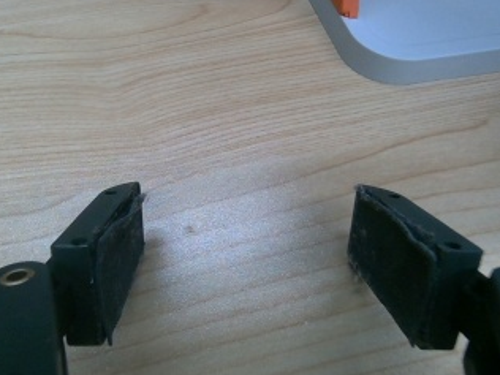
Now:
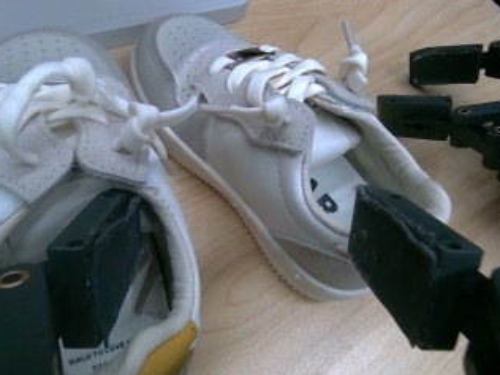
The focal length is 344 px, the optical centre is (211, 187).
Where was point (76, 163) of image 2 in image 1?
out of view
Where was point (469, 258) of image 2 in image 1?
on the gripper
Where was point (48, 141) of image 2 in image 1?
out of view
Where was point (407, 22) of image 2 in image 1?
out of view
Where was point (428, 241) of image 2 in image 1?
on the gripper
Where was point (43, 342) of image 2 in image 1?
on the gripper
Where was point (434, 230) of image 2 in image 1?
on the gripper
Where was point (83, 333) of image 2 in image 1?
on the gripper
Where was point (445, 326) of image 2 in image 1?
on the gripper
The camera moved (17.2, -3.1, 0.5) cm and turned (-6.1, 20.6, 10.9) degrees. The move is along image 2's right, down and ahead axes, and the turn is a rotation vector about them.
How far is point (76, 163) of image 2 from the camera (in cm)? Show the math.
Same point in image 1: out of view, so can't triangulate
Depth ≈ 8.6 cm
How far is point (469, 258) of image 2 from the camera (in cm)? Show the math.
Same point in image 1: it moves with the camera, so can't triangulate
Depth ≈ 6.3 cm
